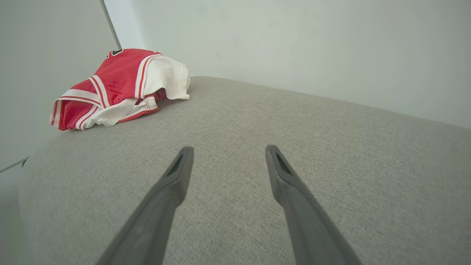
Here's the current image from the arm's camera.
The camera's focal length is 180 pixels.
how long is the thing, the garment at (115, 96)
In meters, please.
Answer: Probably 0.273 m.
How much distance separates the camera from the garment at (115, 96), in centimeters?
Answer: Roughly 34.0 cm.
